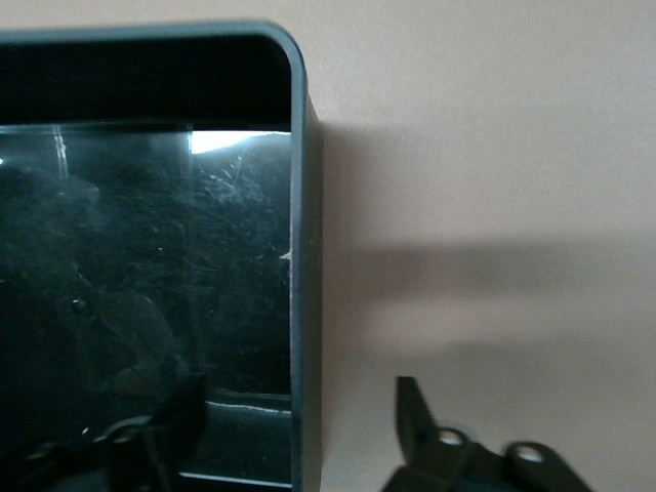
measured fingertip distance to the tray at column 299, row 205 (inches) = 3.5
